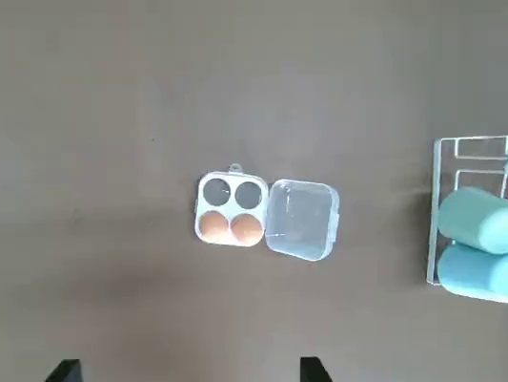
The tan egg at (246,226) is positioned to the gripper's right.
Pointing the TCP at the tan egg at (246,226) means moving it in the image up.
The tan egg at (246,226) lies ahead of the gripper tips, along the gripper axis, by 37.9 centimetres.
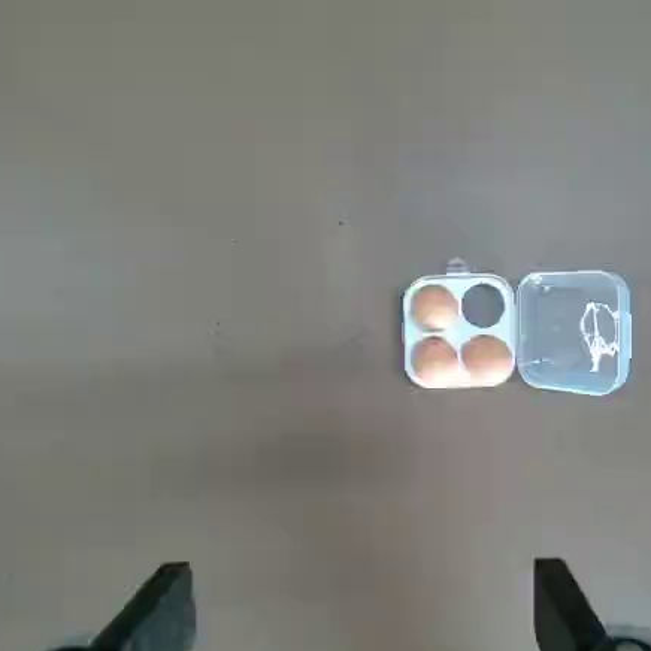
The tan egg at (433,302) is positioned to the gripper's right.
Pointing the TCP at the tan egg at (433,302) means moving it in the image up.
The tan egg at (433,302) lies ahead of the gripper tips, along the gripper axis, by 38.2 centimetres.
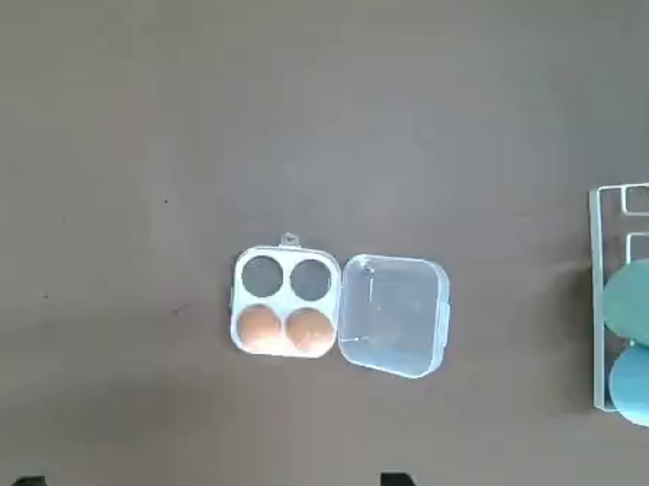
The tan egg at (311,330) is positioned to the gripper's right.
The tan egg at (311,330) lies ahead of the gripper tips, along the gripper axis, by 36.9 centimetres.
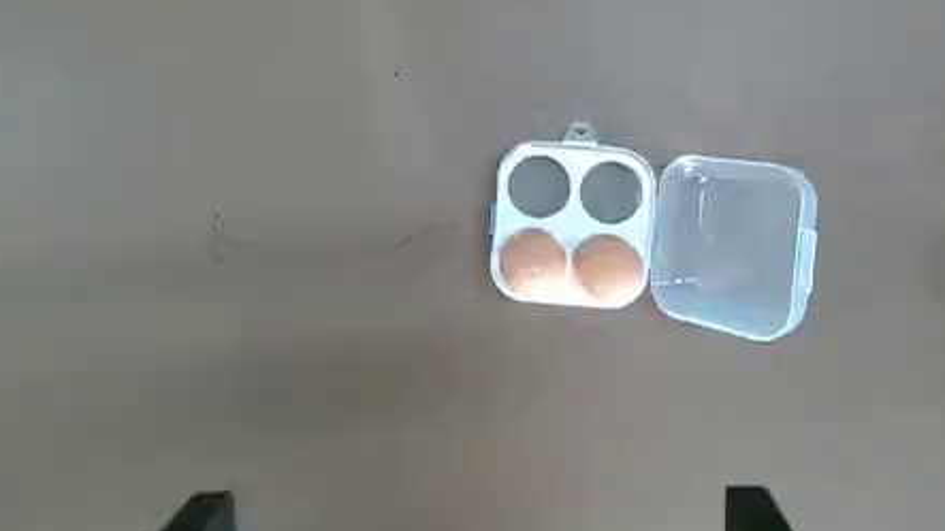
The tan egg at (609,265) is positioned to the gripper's right.
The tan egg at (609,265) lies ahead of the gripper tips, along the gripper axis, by 36.2 centimetres.
